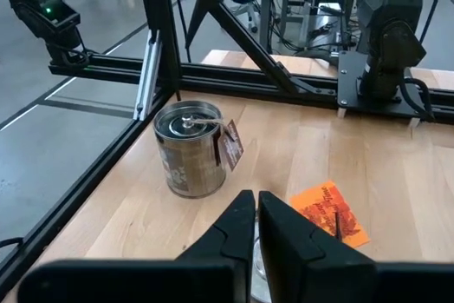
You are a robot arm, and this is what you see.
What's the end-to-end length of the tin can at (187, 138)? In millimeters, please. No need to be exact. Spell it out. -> One hundred thirteen millimetres
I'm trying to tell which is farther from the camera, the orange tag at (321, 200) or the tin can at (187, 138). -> The tin can
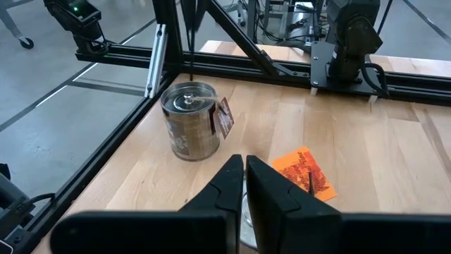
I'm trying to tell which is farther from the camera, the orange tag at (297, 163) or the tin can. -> The tin can
